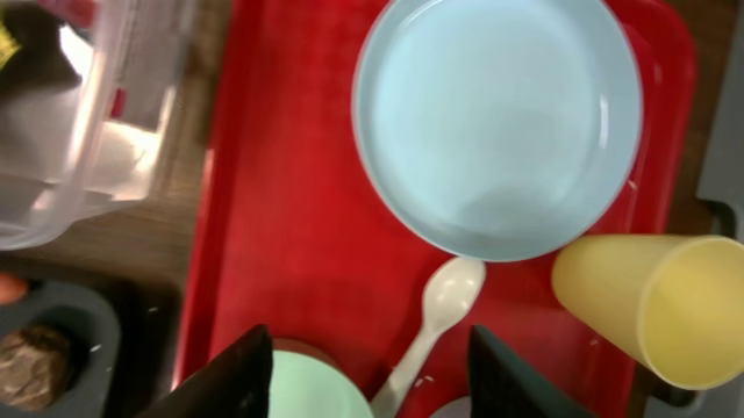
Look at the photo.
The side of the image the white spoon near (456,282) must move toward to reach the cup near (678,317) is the right.
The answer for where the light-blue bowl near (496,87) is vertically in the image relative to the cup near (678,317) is up.
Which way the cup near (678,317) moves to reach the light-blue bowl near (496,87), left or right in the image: left.
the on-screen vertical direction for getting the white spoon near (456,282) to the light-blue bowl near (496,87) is up
